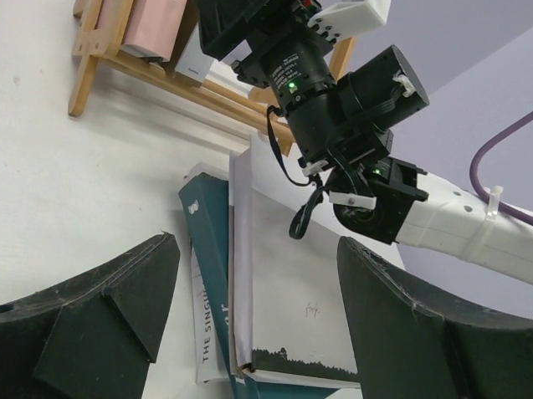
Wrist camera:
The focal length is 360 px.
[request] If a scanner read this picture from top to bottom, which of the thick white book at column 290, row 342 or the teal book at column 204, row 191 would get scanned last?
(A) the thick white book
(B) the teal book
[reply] (A) the thick white book
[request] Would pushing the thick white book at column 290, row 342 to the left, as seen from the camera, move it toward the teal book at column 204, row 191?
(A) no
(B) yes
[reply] (B) yes
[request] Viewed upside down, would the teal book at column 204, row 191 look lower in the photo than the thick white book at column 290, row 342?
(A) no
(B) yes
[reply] (B) yes
